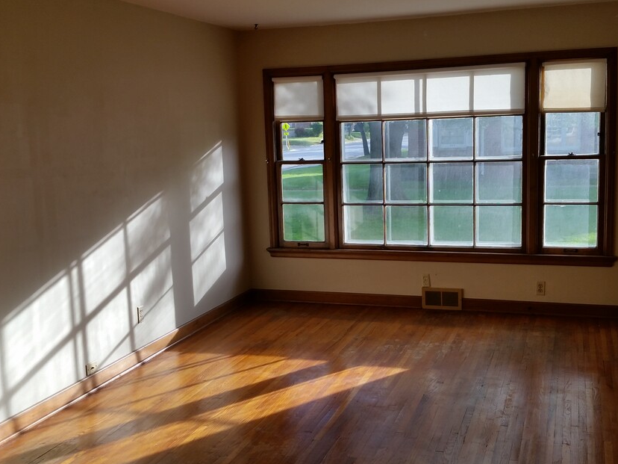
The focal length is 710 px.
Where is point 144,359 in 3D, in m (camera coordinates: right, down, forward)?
(-1.21, 0.93, 5.21)

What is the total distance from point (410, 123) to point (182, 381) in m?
3.03

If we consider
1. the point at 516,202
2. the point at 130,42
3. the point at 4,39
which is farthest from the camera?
the point at 516,202

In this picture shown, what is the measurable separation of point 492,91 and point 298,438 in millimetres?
3536

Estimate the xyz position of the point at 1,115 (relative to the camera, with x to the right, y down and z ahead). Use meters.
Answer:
(-1.67, -0.63, 3.84)

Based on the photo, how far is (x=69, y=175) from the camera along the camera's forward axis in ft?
14.4

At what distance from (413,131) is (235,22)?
1.80 m

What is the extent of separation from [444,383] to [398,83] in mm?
2848

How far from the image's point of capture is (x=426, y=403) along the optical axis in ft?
13.6

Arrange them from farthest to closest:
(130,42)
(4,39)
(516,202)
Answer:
(516,202)
(130,42)
(4,39)

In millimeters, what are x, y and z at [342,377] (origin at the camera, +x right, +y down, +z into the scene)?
(225, 965, 4677)

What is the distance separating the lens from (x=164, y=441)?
12.4 feet

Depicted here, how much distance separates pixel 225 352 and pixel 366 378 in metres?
1.22

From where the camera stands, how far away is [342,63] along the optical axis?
6336mm

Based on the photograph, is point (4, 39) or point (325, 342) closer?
point (4, 39)

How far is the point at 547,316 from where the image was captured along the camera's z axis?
6.00m

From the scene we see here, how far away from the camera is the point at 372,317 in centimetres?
618

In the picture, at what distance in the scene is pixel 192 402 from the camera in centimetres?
436

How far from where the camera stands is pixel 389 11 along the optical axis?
5.71 metres

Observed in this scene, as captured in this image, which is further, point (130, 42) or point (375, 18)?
point (375, 18)

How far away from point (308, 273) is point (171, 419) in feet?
9.34

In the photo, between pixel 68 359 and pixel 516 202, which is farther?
pixel 516 202

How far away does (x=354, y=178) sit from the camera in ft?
21.4
